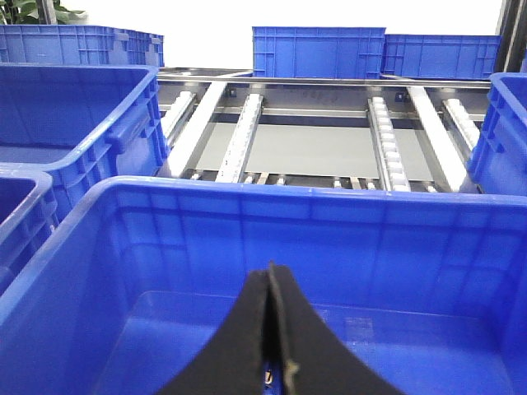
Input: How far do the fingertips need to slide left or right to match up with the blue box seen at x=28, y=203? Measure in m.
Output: left 0.220
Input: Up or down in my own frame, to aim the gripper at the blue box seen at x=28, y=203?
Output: down
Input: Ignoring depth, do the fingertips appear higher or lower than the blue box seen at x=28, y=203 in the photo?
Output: lower
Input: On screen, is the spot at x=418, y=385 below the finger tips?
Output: yes
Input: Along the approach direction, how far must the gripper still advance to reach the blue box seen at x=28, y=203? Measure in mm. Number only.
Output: 250
